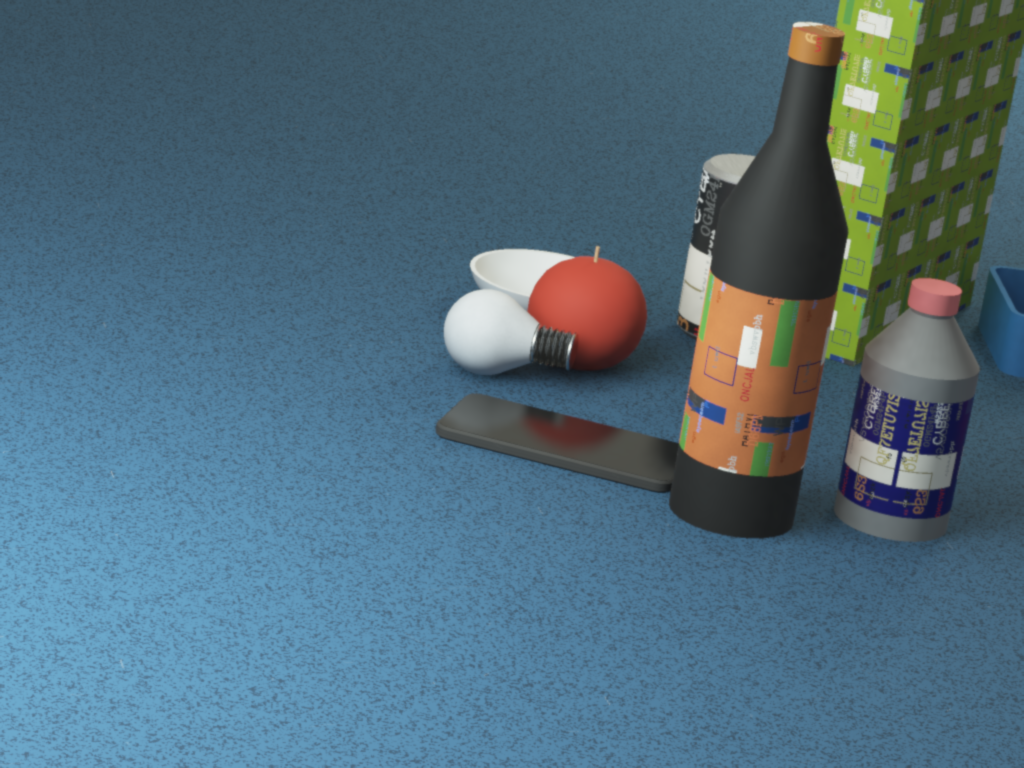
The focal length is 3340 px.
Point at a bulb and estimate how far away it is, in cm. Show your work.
Pixel: (503, 336)
Endpoints: (444, 332), (576, 332)
Apparent size = 576 − 444 = 132 px
Actual size ≈ 8.5 cm
Distance from the camera = focal length × actual size ÷ apparent size = 3340 × 8.5 ÷ 132 = 215.1 cm
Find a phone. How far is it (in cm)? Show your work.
Pixel: (561, 441)
Endpoints: (447, 412), (673, 469)
Apparent size = √((673 − 447)² + (469 − 412)²) = 233 px
Actual size ≈ 14.7 cm
Distance from the camera = focal length × actual size ÷ apparent size = 3340 × 14.7 ÷ 233 = 210.7 cm
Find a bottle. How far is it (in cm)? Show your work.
Pixel: (767, 314)
Endpoints: (725, 535), (821, 24)
Apparent size = √((821 − 725)² + (535 − 24)²) = 520 px
Actual size ≈ 30.6 cm
Distance from the camera = focal length × actual size ÷ apparent size = 3340 × 30.6 ÷ 520 = 196.5 cm
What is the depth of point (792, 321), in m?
1.928
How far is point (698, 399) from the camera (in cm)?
196.4
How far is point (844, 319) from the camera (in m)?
2.292
